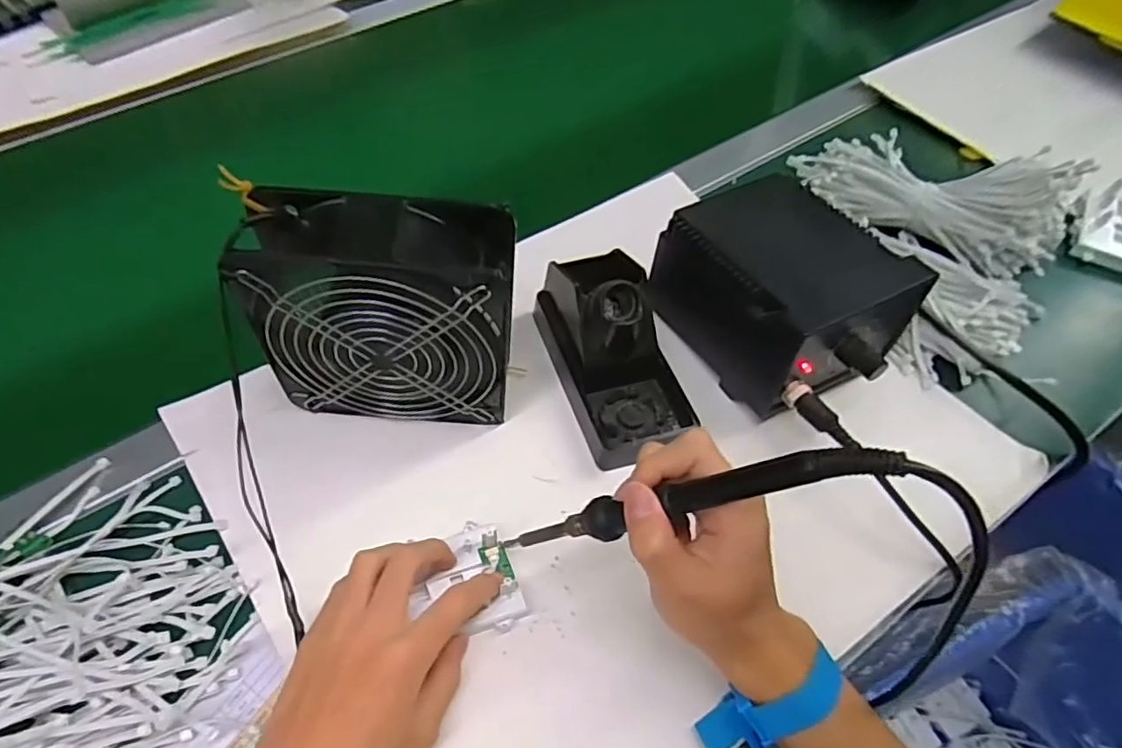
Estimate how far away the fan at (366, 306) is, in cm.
37.5
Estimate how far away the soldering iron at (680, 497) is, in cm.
28.7
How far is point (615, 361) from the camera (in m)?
0.385
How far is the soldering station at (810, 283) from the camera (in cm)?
43.2
